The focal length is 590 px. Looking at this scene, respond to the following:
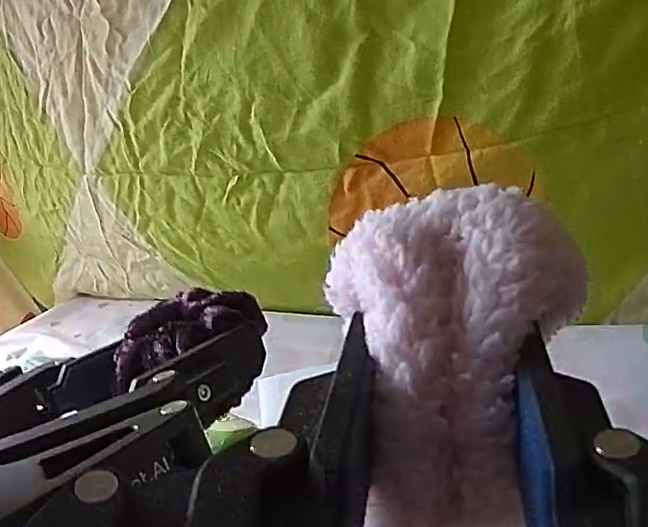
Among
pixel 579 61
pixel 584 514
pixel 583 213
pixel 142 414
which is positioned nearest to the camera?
pixel 584 514

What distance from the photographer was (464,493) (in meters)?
0.101

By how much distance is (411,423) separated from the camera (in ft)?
0.331

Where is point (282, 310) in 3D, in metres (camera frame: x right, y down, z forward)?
(-0.035, 0.039, 0.492)

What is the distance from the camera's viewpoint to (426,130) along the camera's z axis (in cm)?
34.1

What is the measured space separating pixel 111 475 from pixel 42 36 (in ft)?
1.705

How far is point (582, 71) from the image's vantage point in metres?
0.286

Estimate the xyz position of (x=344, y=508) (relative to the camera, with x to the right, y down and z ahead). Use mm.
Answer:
(2, 34, 78)

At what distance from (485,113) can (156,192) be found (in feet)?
0.915

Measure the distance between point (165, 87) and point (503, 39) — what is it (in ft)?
0.837

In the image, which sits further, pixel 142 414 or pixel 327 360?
pixel 327 360

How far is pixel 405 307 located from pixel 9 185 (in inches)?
25.28

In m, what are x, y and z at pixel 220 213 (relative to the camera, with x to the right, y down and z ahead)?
(-0.080, -0.036, 0.448)

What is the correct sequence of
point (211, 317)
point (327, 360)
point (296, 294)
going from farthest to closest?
1. point (296, 294)
2. point (327, 360)
3. point (211, 317)

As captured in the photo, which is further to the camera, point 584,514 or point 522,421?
point 522,421

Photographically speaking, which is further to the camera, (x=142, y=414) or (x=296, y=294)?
(x=296, y=294)

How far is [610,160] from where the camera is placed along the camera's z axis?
0.306 meters

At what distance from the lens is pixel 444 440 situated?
10.0cm

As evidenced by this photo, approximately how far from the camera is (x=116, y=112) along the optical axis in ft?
1.512

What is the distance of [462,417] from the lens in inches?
3.96

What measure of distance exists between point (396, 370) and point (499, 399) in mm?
19

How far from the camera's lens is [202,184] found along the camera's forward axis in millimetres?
446
